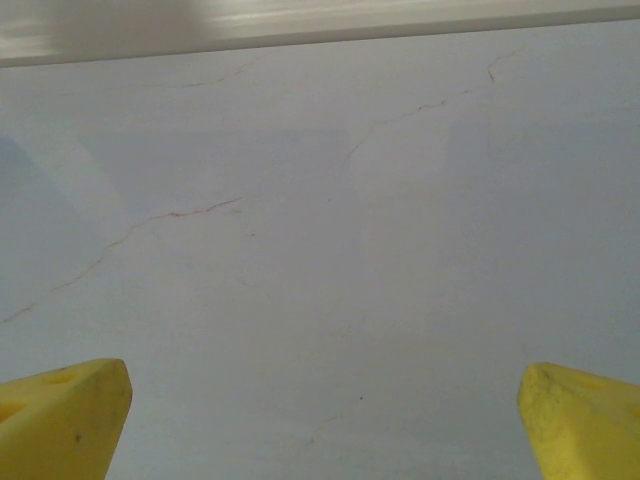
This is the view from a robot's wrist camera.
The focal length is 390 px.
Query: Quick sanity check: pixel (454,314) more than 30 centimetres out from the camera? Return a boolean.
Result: false
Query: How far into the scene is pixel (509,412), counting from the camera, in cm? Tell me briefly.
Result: Maybe 15.1 centimetres.
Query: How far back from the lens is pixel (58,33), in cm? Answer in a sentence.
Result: It's about 46.9 centimetres away.
